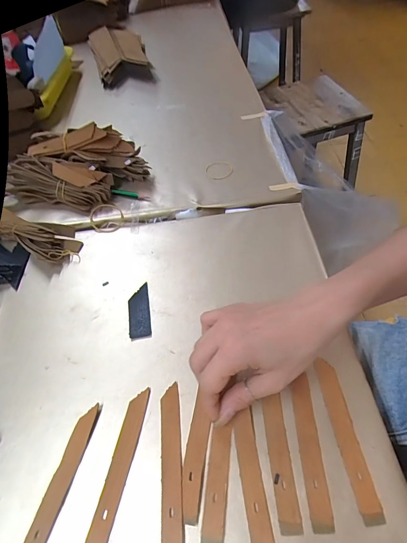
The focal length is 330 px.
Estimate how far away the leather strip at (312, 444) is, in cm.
26.9
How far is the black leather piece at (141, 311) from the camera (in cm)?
36.0
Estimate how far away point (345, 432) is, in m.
0.273
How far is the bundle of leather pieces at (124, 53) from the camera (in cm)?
75.0
